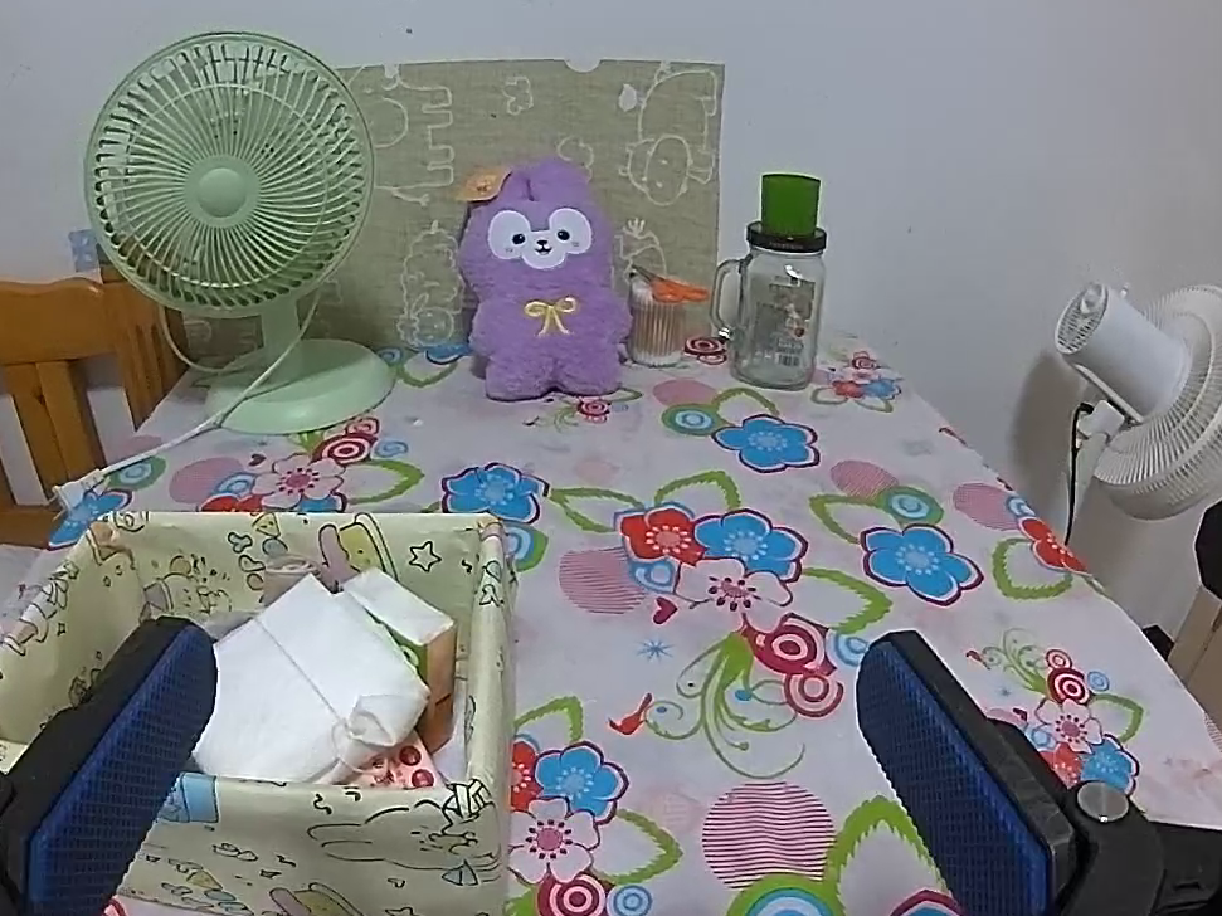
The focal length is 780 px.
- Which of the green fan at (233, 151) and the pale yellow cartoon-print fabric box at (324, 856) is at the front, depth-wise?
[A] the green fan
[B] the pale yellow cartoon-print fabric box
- [B] the pale yellow cartoon-print fabric box
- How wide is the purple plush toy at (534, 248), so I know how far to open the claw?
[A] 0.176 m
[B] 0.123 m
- [B] 0.123 m
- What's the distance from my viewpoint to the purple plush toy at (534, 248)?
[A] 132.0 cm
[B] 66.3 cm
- [B] 66.3 cm
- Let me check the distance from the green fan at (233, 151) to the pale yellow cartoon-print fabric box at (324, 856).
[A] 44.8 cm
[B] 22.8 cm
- [A] 44.8 cm
